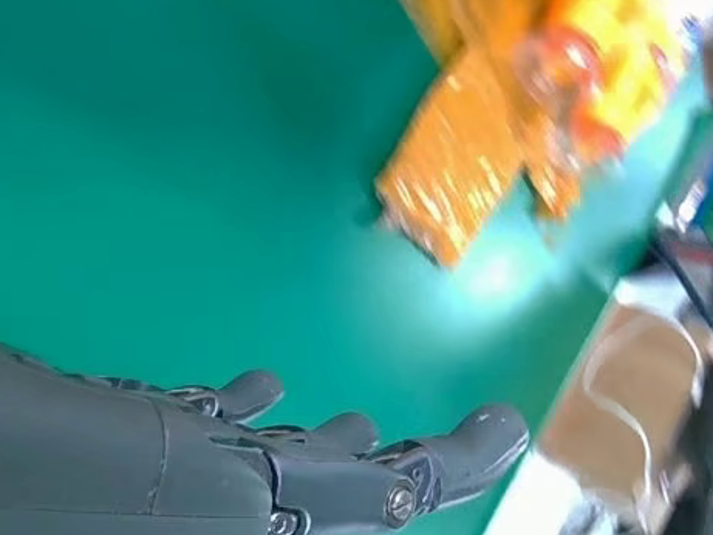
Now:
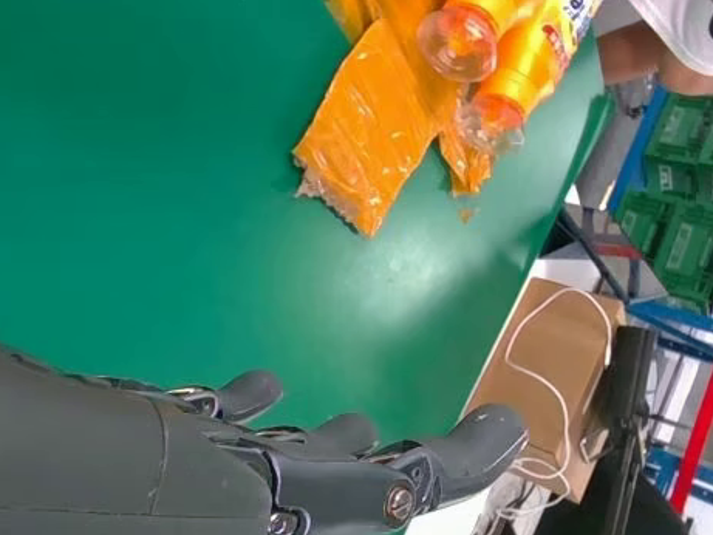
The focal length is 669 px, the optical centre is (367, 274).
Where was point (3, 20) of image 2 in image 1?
[90, 64]
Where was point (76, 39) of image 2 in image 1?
[162, 79]
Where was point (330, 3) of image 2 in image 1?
[420, 27]
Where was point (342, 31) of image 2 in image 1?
[431, 54]
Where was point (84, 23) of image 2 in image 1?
[170, 63]
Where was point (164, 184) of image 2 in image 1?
[244, 221]
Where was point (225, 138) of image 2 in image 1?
[307, 172]
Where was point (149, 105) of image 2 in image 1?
[232, 143]
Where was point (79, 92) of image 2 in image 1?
[163, 132]
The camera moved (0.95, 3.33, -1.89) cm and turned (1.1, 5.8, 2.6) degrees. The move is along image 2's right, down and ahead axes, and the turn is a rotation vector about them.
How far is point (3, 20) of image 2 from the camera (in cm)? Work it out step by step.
In image 1: (90, 64)
Lens distortion: small
Without the rotation = (90, 64) rotated by (-1.1, -5.8, -2.6) degrees = (-1, 83)
Disparity in y = 83 - 20 = 63 px
Pixels from centre = 83 - 274 = -191 px
Depth = (focal length * move down - pixels from centre * move ahead) / disparity = (669 * 3.33 - (-191) * (-1.89)) / 63 = (2227.77 - 360.99) / 63 = 1866.78 / 63 = 29.6 cm
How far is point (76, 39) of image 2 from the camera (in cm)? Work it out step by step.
In image 1: (162, 79)
Lens distortion: small
Without the rotation = (162, 79) rotated by (-1.1, -5.8, -2.6) degrees = (78, 97)
Disparity in y = 97 - 39 = 58 px
Pixels from centre = 97 - 274 = -177 px
Depth = (focal length * move down - pixels from centre * move ahead) / disparity = (669 * 3.33 - (-177) * (-1.89)) / 58 = (2227.77 - 334.53) / 58 = 1893.24 / 58 = 32.6 cm
